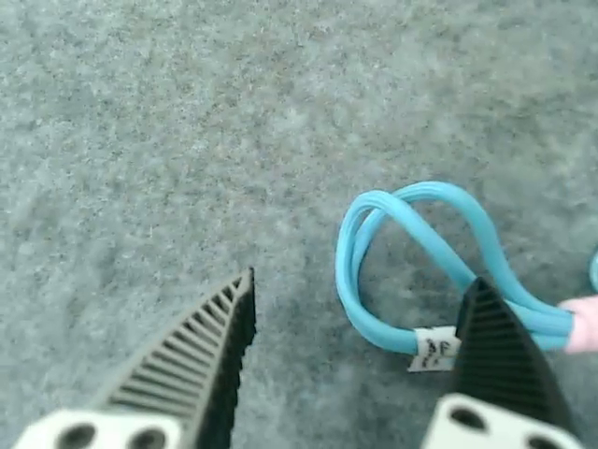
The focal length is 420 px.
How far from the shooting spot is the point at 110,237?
168 millimetres

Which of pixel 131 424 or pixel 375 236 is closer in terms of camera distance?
pixel 131 424

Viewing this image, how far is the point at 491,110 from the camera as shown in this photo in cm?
16.6

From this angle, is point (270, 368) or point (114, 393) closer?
point (114, 393)

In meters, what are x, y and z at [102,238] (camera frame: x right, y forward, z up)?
(-0.077, 0.168, -0.005)

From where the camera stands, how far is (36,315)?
0.535 ft

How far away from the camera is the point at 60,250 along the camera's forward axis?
0.17m

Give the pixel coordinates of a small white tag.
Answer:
[432,349]

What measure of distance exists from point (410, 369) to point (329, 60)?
0.411 feet

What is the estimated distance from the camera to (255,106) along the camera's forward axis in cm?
17.5

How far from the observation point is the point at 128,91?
181 millimetres

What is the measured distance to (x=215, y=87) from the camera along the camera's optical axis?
178 millimetres

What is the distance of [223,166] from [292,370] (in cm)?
8.4

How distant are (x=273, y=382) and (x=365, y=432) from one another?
0.04m

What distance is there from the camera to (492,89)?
0.17 metres

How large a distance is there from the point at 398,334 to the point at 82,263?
0.12m

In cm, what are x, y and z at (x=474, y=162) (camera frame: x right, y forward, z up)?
(6.8, 16.2, 2.5)
